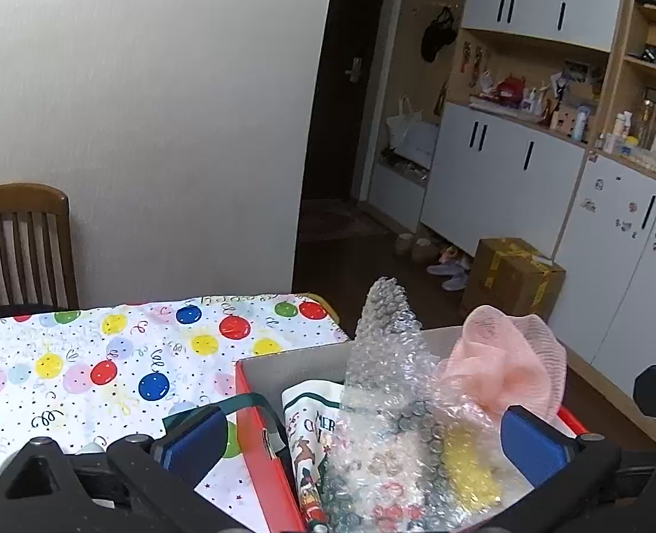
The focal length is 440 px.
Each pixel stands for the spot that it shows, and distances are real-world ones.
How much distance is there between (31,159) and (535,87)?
2.408m

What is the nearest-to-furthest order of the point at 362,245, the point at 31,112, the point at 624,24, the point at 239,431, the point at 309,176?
the point at 239,431
the point at 31,112
the point at 624,24
the point at 362,245
the point at 309,176

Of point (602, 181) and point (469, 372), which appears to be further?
point (602, 181)

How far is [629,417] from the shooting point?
146.8 cm

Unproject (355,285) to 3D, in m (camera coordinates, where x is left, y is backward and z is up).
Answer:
(-0.143, -2.268, -0.098)

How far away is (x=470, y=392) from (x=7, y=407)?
0.494m

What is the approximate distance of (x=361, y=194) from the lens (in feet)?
10.647

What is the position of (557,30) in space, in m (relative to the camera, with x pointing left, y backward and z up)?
(-1.028, -1.634, 1.135)

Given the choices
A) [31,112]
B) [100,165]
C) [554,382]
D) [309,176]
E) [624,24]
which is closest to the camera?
[554,382]

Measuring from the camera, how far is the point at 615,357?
155.2 centimetres

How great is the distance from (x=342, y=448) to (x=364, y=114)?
9.768 ft

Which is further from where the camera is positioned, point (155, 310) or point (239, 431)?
point (155, 310)

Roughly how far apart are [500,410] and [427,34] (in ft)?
9.987

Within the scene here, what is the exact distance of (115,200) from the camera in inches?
44.79

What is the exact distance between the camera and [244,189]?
1.308 metres

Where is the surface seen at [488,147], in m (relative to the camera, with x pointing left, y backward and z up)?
(-0.824, -2.139, 0.639)

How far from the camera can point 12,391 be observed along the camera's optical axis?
1.355ft

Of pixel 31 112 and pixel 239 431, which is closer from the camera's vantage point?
pixel 239 431

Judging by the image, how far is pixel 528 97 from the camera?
221.4cm

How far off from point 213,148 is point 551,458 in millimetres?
1242

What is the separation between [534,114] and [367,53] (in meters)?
1.288

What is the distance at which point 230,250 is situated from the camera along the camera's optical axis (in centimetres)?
138.2

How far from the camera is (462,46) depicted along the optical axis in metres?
2.247
